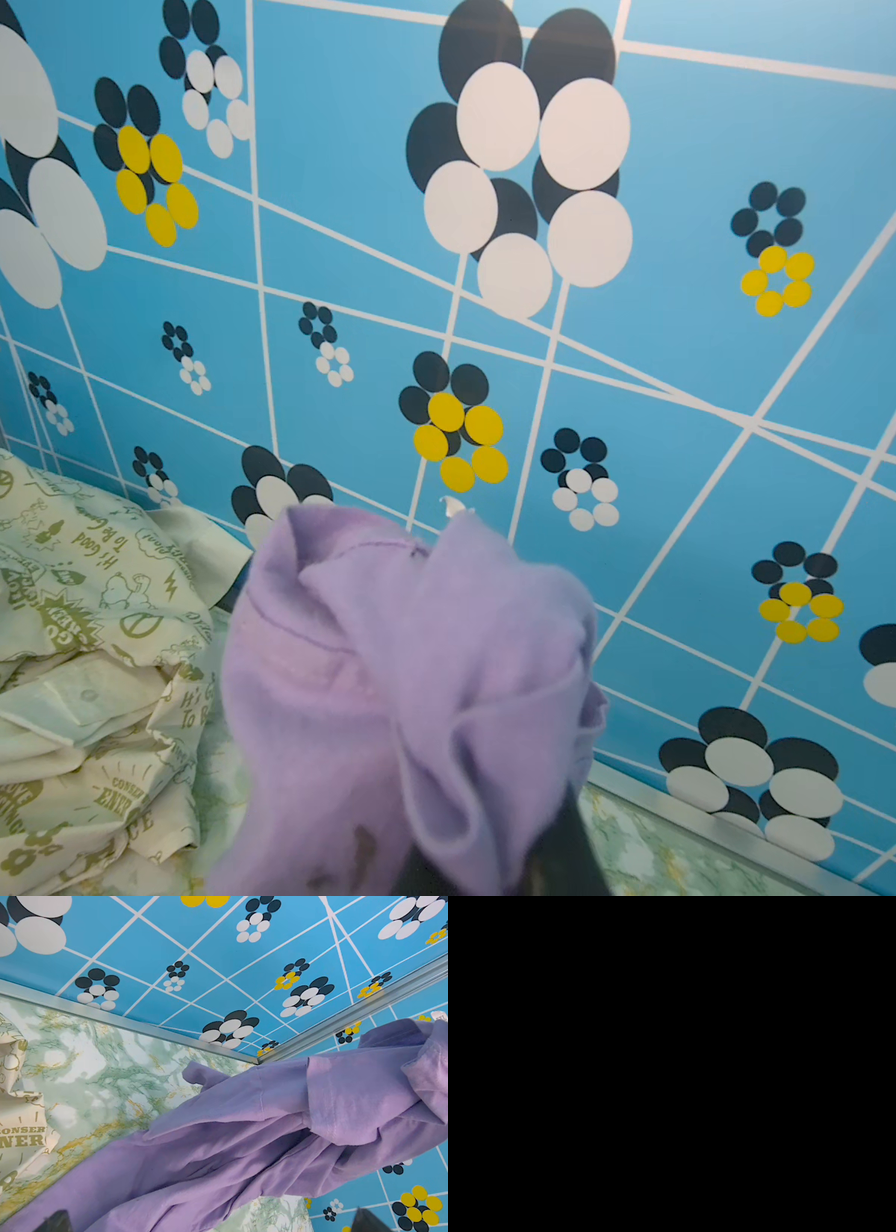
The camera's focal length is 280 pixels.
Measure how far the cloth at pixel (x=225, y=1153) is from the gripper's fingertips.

23 centimetres.

